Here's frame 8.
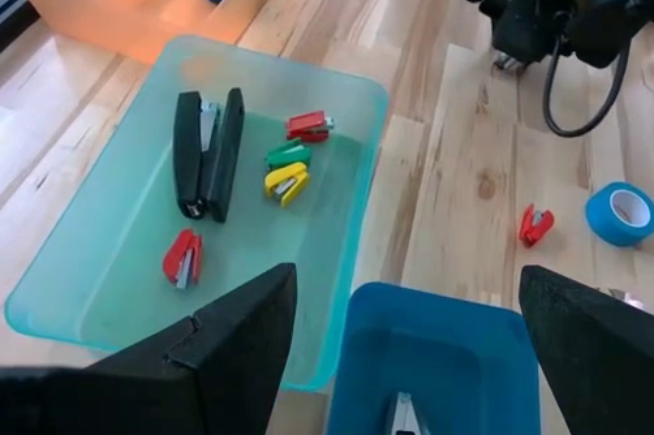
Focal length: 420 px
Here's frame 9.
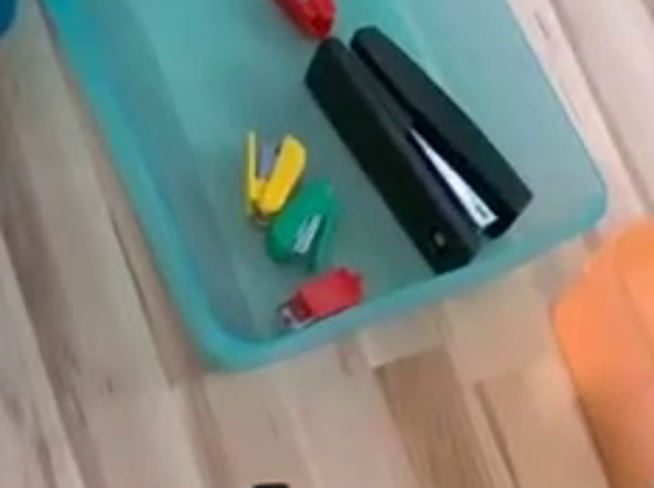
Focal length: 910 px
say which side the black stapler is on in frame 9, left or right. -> Right
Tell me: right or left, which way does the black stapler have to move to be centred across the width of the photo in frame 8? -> Right
